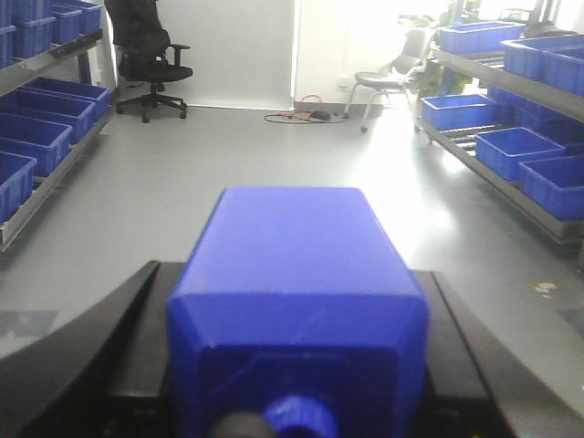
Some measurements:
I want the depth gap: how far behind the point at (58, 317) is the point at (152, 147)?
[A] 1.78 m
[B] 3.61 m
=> A
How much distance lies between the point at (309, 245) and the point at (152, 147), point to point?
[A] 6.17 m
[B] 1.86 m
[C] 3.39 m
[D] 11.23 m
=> C
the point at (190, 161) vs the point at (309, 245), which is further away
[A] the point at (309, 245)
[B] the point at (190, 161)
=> B
